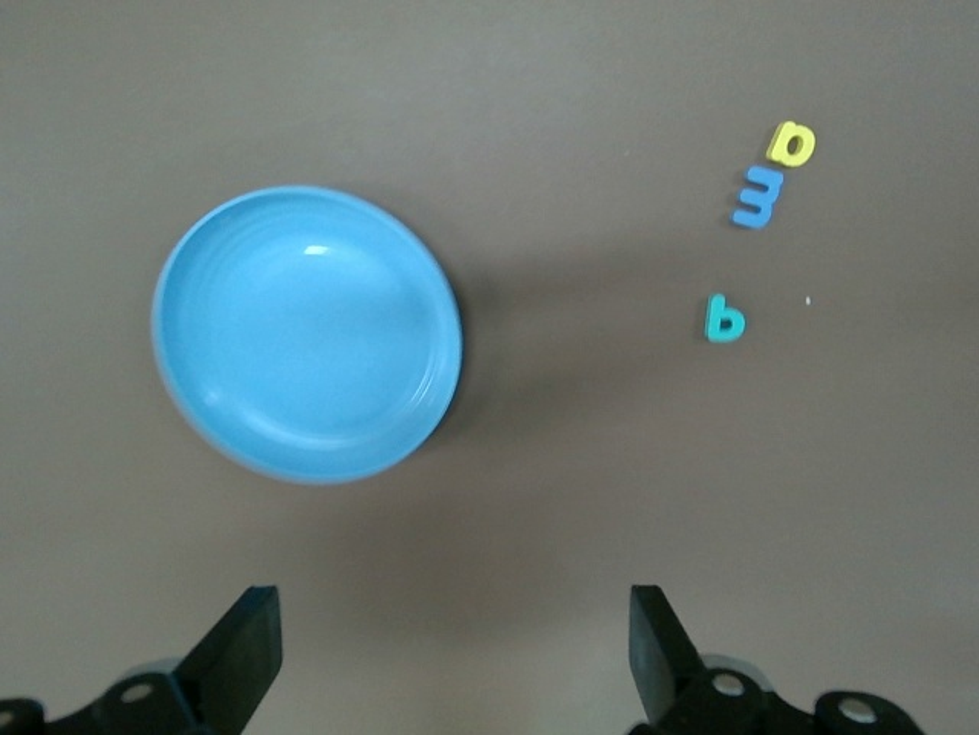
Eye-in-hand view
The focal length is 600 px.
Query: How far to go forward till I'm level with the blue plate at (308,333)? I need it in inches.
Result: 9.5 in
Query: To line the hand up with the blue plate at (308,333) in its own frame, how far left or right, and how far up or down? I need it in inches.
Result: Left by 4.6 in, up by 2.7 in
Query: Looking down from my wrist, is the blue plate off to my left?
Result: Yep
